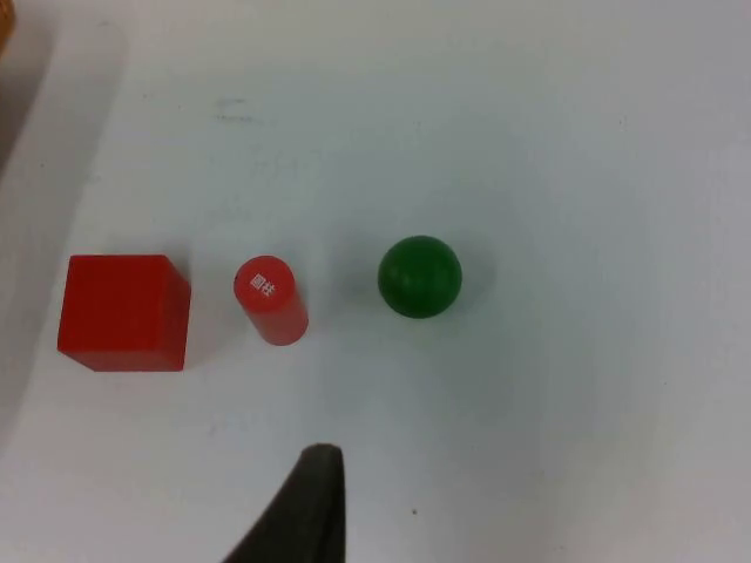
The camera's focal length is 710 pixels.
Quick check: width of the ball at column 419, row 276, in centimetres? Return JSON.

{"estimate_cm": 4.4}

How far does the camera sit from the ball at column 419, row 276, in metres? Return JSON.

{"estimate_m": 0.364}

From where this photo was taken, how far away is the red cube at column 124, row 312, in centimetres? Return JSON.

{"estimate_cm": 35.0}

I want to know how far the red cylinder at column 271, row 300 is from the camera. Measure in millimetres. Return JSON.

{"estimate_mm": 337}

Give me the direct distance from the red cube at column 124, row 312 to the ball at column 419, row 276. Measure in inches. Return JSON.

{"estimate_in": 5.8}

